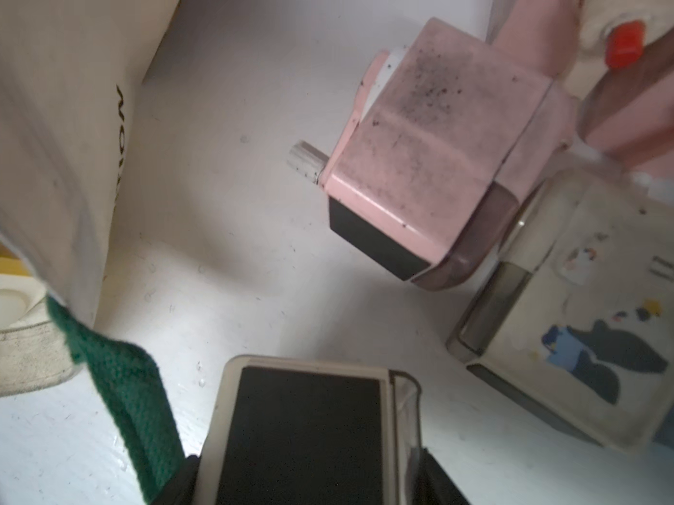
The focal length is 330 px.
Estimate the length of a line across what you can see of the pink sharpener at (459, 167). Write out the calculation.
Physical size ≈ 7.5 cm
Edges: (357, 92), (517, 209)
Size in the image = √((517 − 357)² + (209 − 92)²) = 198 px
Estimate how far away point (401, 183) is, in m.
0.112
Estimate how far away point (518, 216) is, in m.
0.120
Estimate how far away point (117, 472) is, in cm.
16.5
